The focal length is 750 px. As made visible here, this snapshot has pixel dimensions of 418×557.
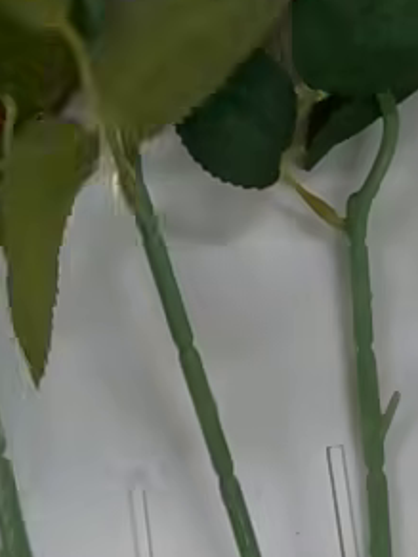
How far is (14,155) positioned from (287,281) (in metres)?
0.092

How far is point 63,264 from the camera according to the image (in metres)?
0.247

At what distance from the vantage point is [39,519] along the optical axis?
22.9cm

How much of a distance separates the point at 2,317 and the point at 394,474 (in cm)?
13.4

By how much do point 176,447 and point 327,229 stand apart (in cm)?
8.1

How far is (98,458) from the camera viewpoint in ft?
0.753

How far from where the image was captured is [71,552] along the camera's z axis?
8.83 inches

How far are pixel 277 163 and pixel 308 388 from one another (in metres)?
0.066

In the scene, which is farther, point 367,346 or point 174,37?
point 367,346

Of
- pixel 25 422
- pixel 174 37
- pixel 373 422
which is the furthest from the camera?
pixel 25 422

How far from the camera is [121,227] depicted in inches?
9.65

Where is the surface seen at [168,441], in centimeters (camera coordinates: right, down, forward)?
(-1.2, 5.0, 22.6)

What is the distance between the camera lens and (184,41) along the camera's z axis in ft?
0.555

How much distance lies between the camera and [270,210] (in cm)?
23.6

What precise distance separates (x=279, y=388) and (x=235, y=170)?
65mm

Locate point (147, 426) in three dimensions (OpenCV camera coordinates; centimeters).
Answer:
(-1.9, 4.6, 22.8)

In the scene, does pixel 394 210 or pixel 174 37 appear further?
pixel 394 210

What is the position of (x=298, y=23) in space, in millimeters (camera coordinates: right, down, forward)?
(23, -64, 197)

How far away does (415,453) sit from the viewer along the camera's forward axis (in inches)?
8.26

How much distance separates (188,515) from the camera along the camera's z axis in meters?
0.219

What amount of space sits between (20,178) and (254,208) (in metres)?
0.086

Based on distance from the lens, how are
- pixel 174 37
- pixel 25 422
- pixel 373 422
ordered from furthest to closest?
pixel 25 422, pixel 373 422, pixel 174 37
